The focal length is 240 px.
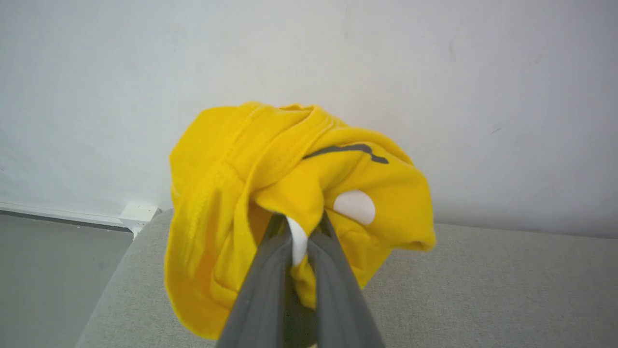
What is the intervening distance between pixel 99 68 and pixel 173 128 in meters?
0.140

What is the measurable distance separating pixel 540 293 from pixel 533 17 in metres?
0.352

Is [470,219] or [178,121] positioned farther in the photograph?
[470,219]

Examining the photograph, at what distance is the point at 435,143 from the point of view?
363mm

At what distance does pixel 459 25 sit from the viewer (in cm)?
24.6

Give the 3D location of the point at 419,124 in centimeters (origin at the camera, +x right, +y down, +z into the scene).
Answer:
(16.3, -6.4, 34.5)

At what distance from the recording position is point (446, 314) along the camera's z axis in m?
0.284

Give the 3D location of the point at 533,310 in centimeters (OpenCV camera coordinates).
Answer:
(29.5, 18.6, 29.2)

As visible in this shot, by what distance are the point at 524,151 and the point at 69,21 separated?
685 millimetres

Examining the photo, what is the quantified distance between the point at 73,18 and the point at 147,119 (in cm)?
17.4

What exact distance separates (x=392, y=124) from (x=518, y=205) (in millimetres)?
310

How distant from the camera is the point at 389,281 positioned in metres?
0.312

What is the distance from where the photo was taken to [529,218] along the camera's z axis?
0.452 metres

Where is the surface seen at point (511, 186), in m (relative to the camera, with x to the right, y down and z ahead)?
(0.350, 0.030, 0.399)

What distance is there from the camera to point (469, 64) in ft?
0.895

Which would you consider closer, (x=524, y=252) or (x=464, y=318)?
(x=464, y=318)

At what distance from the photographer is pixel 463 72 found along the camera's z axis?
28.1 centimetres

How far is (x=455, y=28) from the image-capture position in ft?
0.816

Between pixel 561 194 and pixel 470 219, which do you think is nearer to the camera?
pixel 561 194

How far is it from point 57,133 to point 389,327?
2.351 feet

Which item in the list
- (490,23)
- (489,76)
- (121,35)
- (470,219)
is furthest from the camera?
(470,219)

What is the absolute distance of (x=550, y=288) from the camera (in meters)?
0.318

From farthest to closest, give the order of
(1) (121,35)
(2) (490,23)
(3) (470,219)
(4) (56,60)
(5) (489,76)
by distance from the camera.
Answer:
(3) (470,219), (4) (56,60), (1) (121,35), (5) (489,76), (2) (490,23)
